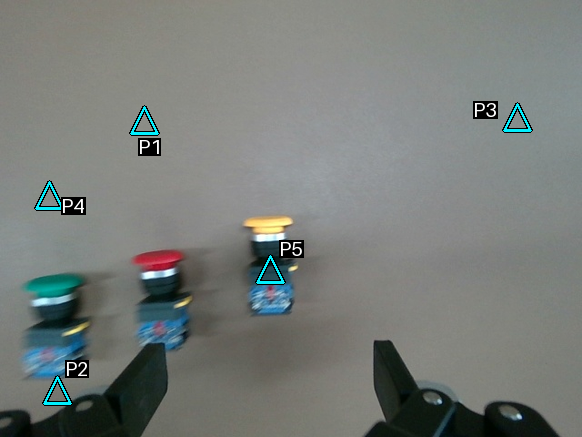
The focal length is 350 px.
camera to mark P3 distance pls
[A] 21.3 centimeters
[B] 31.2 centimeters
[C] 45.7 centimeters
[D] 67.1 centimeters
[B] 31.2 centimeters
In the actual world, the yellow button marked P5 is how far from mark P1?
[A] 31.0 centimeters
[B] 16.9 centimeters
[B] 16.9 centimeters
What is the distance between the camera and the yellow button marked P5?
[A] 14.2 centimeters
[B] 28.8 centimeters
[B] 28.8 centimeters
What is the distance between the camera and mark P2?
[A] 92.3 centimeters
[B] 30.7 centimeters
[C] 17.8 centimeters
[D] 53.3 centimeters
[B] 30.7 centimeters
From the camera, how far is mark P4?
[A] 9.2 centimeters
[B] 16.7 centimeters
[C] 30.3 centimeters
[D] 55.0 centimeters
[C] 30.3 centimeters
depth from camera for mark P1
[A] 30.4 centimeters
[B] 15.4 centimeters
[A] 30.4 centimeters
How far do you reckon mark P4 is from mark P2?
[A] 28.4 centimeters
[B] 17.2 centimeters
[B] 17.2 centimeters
